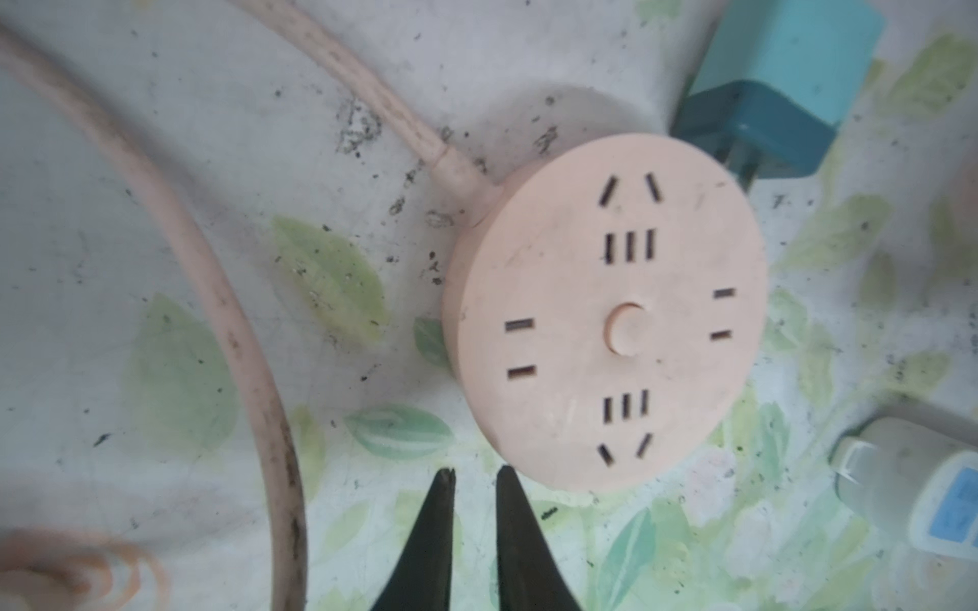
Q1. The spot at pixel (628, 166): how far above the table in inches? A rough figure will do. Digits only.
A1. 1

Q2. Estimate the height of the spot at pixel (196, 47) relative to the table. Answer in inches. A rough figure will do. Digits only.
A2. 0

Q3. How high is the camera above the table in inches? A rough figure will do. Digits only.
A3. 4

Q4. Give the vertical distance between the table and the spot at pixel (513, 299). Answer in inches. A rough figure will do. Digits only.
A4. 1

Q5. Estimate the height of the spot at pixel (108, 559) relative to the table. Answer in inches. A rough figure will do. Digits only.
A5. 0

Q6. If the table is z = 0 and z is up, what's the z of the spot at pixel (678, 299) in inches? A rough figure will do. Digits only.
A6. 1

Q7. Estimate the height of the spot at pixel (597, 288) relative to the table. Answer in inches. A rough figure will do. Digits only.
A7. 1

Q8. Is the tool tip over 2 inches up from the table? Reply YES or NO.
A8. NO

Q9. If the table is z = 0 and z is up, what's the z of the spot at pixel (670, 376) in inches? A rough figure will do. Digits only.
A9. 1

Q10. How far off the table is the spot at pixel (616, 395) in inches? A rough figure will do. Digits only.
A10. 1

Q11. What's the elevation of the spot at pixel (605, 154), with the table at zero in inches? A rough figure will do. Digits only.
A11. 1

